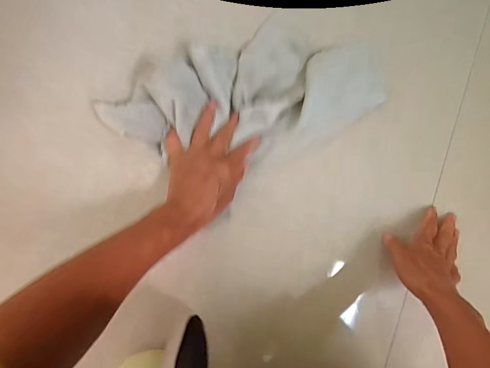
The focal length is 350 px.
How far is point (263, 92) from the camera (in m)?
0.44
